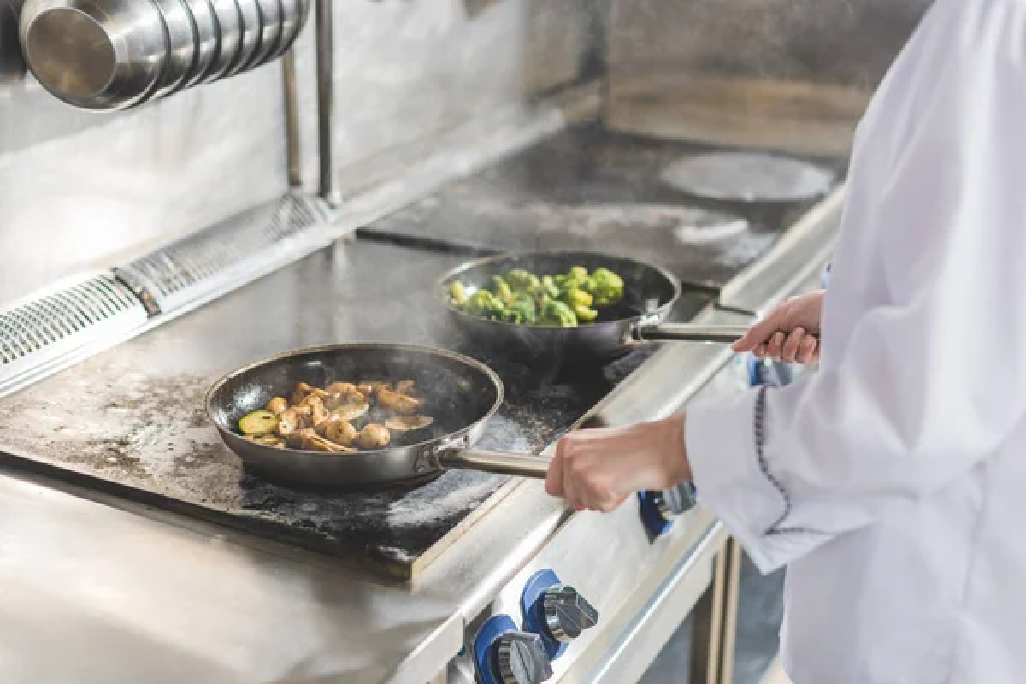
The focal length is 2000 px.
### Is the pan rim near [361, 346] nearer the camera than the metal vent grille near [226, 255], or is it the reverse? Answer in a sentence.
Of the pan rim near [361, 346] and the metal vent grille near [226, 255], the lower depth value goes to the pan rim.

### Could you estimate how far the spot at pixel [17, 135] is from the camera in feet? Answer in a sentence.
The spot at pixel [17, 135] has a depth from the camera of 6.6 feet.

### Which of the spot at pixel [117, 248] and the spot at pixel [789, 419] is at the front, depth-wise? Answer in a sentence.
Of the two, the spot at pixel [117, 248] and the spot at pixel [789, 419], the one nearest the camera is the spot at pixel [789, 419].

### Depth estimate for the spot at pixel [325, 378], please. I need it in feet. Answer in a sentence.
The distance from the camera to the spot at pixel [325, 378] is 6.4 feet.

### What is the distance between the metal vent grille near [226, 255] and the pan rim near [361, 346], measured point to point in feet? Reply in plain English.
Straight-line distance, the metal vent grille near [226, 255] to the pan rim near [361, 346]: 1.2 feet.

